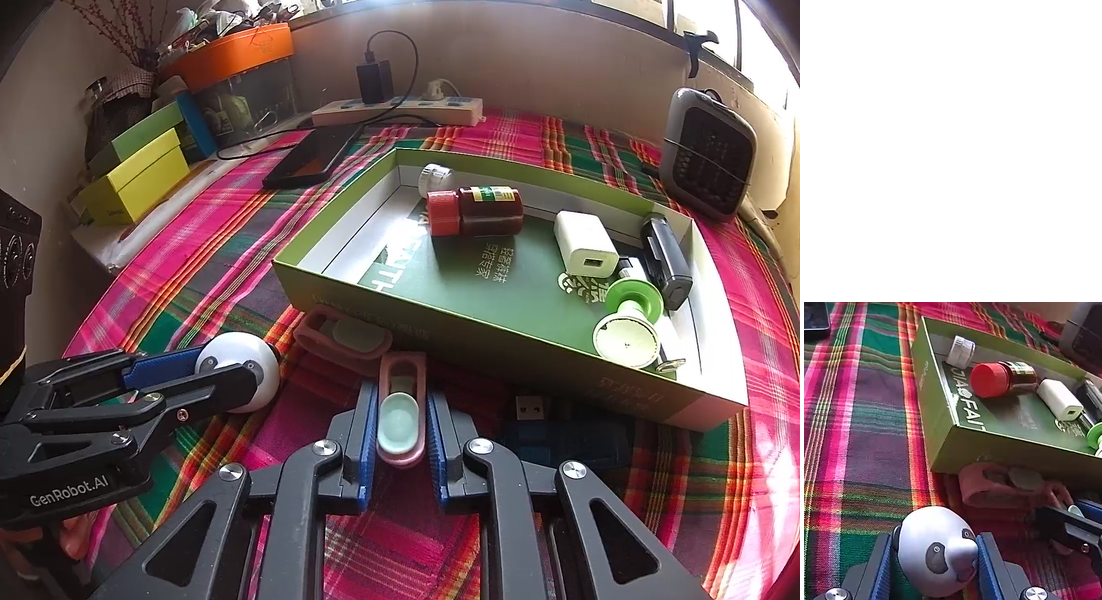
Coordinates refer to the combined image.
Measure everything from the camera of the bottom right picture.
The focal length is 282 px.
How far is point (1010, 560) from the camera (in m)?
0.14
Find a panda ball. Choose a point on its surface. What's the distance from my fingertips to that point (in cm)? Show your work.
Where the fingertips would meet: at (932, 542), depth: about 13.1 cm
Panda ball: at (938, 551), depth: about 10.8 cm
Forward = object depth - fingertip depth = 10.8 - 13.1 = -2.3 cm
Right of the fingertips: about 0.2 cm
Down from the fingertips: about -0.2 cm
Straight-line distance = sqrt(forward^2 + right^2 + down^2) = sqrt((-2.3)^2 + 0.2^2 + (-0.2)^2) = 2.3 cm
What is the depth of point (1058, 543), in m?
0.15
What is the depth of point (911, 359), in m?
0.23
